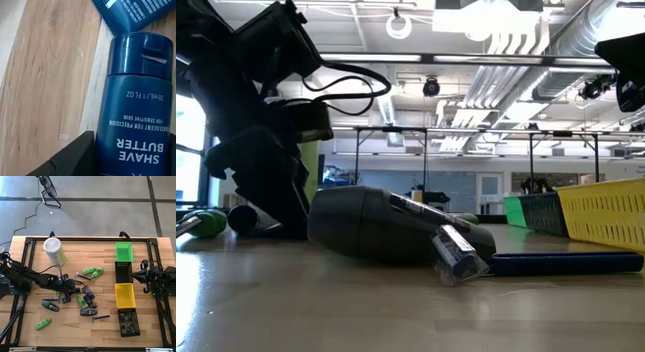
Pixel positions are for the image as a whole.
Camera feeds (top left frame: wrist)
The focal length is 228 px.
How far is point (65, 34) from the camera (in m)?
0.111
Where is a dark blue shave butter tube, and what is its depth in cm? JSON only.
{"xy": [137, 119], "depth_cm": 8.4}
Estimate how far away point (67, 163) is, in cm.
7.4
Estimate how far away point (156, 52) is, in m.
0.088
